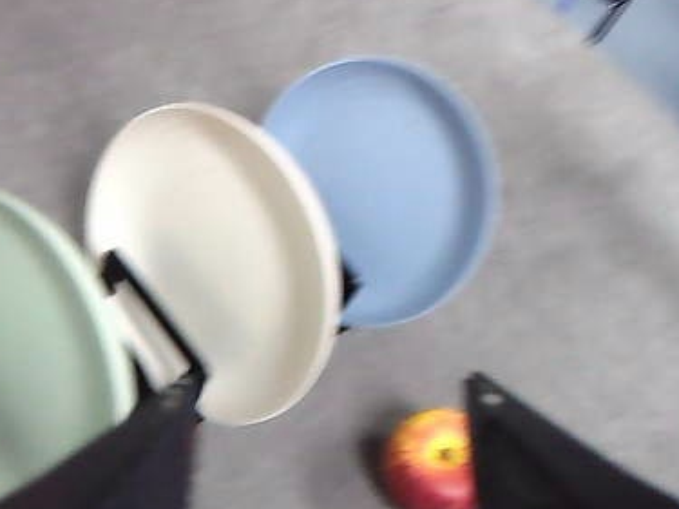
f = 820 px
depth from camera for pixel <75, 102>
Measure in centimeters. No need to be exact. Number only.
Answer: 68
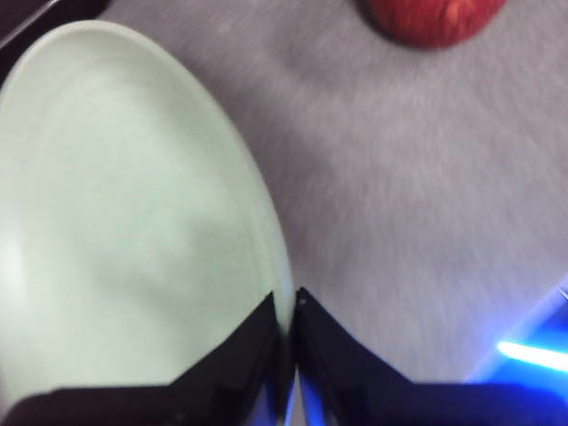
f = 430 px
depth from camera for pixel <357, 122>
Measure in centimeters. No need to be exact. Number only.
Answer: 23
